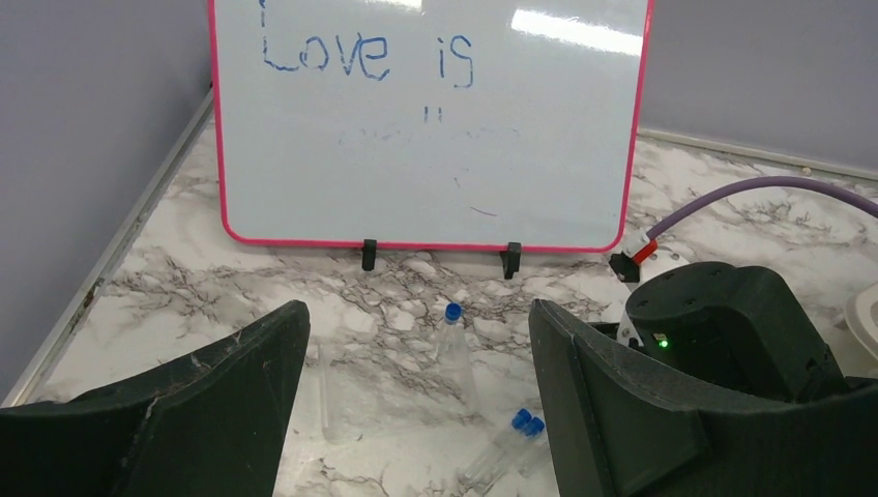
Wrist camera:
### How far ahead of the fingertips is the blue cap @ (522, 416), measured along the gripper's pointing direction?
6.5 cm

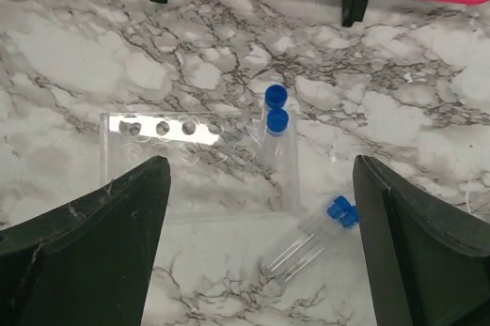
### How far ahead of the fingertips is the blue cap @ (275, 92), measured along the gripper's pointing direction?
7.9 cm

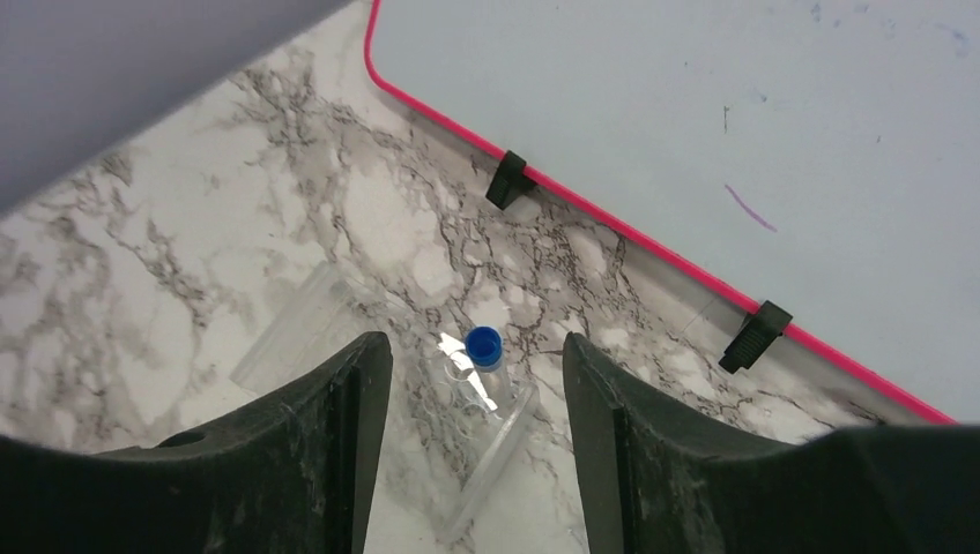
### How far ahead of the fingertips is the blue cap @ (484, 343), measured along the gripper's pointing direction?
1.7 cm

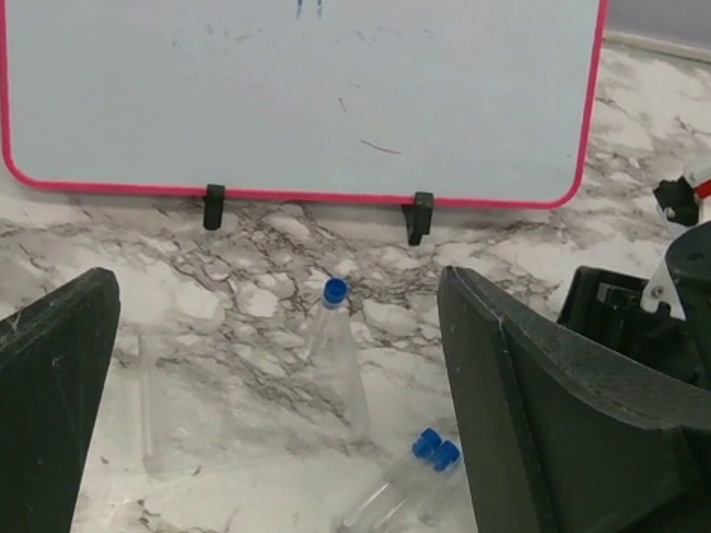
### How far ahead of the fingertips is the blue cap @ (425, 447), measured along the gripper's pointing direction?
6.1 cm

